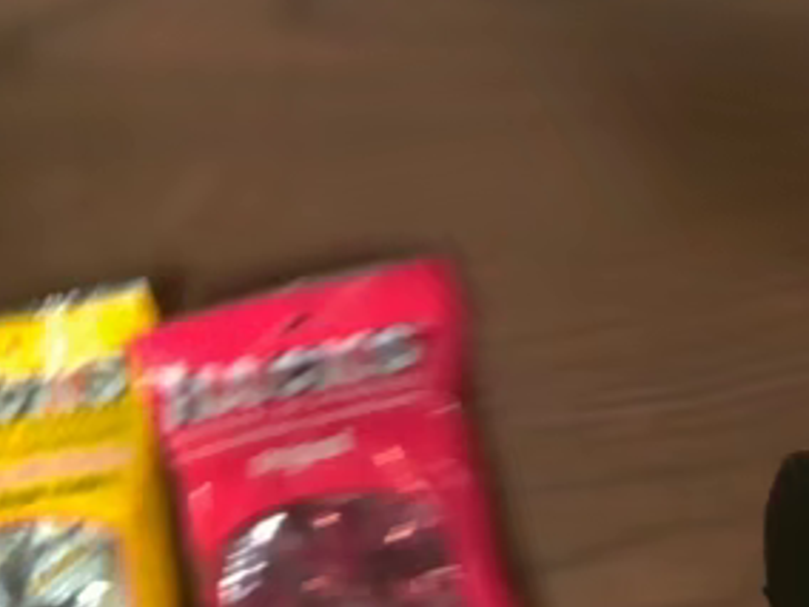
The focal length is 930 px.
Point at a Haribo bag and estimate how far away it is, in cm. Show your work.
Position in the image: (303, 383)
Endpoints: (189, 547), (478, 482)
Apparent size = sqrt((478 - 189)^2 + (547 - 482)^2) = 296 px
True size: about 9.7 cm
Distance from the camera = focal length * true size / apparent size = 930 * 9.7 / 296 = 30.5 cm
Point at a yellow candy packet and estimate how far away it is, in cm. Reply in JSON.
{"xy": [12, 428], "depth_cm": 32.7}
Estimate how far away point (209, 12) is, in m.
0.399
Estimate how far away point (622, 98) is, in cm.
35.9
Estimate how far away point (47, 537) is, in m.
0.310
